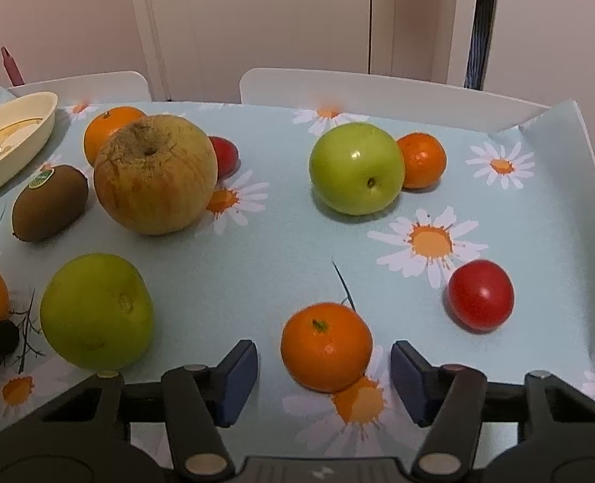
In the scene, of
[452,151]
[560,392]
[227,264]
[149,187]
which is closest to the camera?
[560,392]

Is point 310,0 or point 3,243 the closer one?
point 3,243

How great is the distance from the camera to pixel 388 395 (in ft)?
0.518

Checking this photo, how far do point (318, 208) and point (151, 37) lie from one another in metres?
1.358

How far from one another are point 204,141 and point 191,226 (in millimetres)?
54

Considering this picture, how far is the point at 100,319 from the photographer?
0.147 m

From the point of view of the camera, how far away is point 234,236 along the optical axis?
0.767 ft

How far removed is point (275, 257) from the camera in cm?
22.0

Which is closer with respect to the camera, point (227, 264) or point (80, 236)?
point (227, 264)

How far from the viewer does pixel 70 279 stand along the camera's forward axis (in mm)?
150

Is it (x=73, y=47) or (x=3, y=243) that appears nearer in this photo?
(x=3, y=243)

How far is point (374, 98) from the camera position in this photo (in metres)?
0.306

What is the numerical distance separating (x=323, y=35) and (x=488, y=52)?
0.917m

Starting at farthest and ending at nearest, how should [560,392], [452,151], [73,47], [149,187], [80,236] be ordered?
[73,47], [452,151], [80,236], [149,187], [560,392]

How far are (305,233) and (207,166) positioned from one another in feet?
0.223

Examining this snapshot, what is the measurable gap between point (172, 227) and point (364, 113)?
188 millimetres

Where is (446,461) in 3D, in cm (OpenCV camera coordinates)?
(2.4, 3.6, 5.5)

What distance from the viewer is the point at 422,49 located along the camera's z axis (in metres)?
1.040

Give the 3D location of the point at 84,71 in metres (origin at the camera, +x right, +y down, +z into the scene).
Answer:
(-0.688, -0.545, 1.062)

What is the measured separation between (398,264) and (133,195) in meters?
0.146

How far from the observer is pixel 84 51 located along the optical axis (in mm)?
1034

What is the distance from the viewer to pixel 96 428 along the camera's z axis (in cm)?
6.2

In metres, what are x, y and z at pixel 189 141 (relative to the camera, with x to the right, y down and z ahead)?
(-0.060, -0.055, 0.210)
